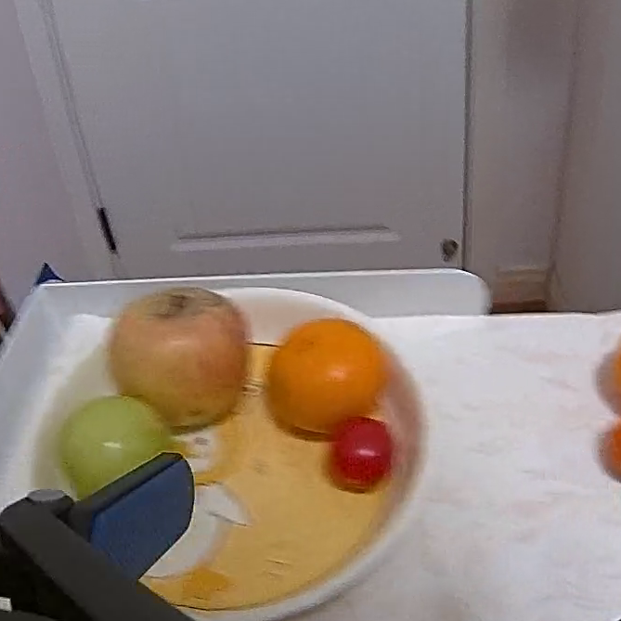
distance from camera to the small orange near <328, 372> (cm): 32
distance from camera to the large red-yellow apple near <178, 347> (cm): 30
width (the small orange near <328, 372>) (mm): 60
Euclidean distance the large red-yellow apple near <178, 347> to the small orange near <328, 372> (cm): 7
